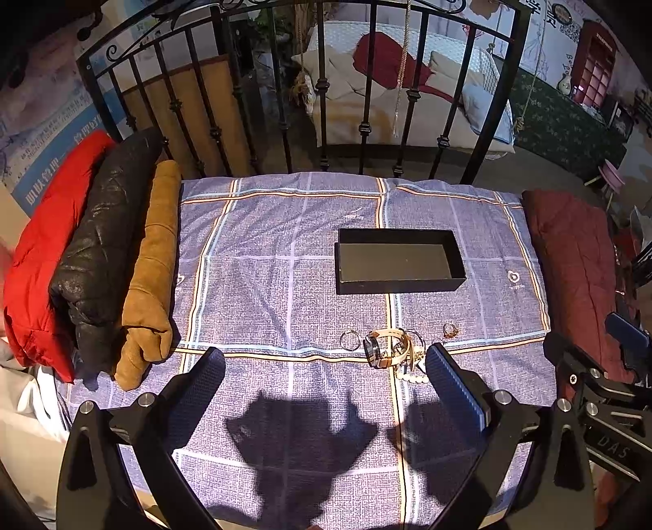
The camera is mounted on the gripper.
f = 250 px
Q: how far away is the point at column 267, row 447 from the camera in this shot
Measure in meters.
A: 0.256 meters
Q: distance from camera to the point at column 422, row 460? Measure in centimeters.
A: 24.0 centimeters
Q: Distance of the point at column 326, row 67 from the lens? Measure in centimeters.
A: 97.1 centimeters
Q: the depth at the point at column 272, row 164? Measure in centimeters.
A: 129.7 centimeters
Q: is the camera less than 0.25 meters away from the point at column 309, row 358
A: no
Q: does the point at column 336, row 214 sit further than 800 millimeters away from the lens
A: no
